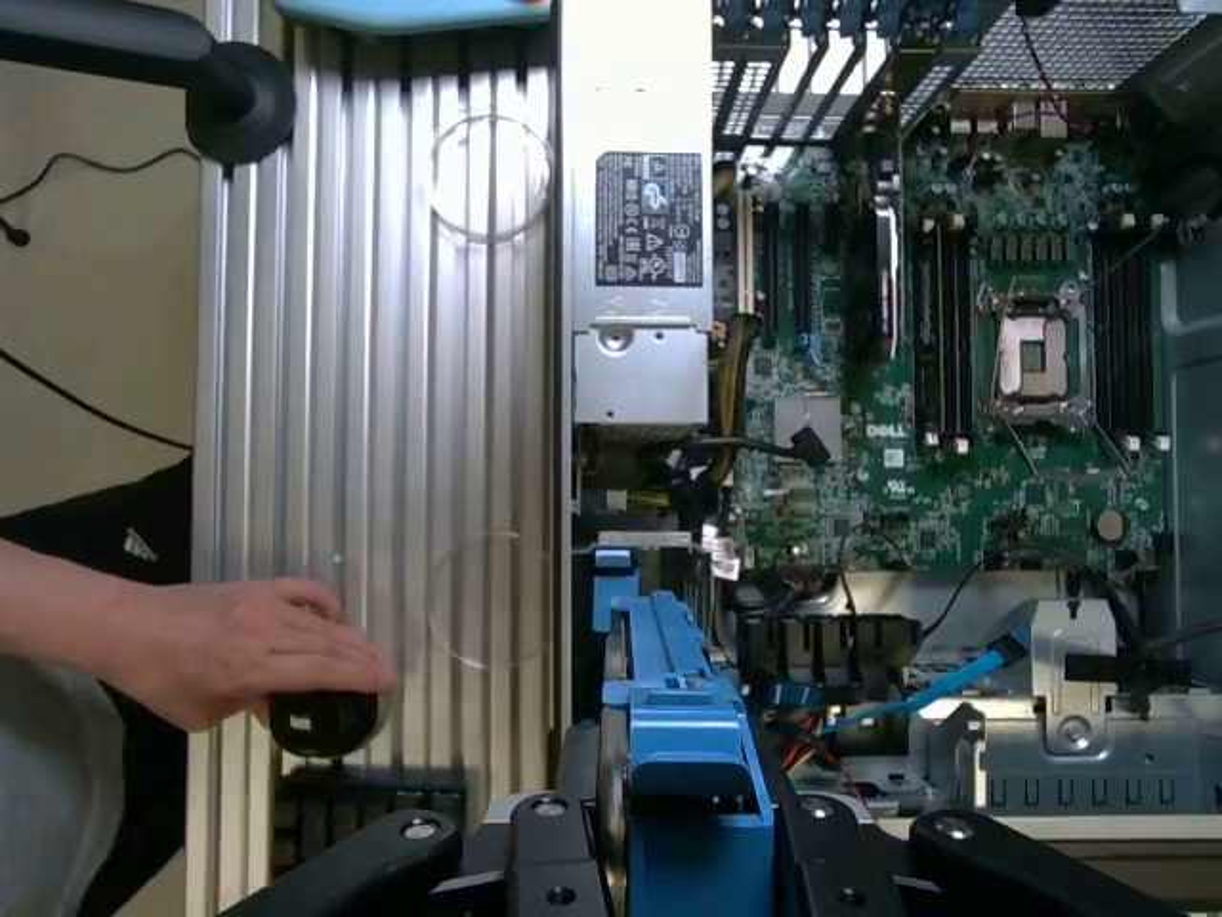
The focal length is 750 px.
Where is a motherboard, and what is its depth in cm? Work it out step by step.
Location: (982, 425)
Opposite edges: (940, 130), (945, 570)
Span in the image = √((945 − 940)² + (570 − 130)²) = 440 px
Physical span ≈ 29.7 cm
Distance from the camera = focal length × physical span ÷ span in the image = 750 × 29.7 ÷ 440 = 50.6 cm
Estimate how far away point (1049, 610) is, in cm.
41.7
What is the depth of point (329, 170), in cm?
52.4
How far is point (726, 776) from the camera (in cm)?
9.9
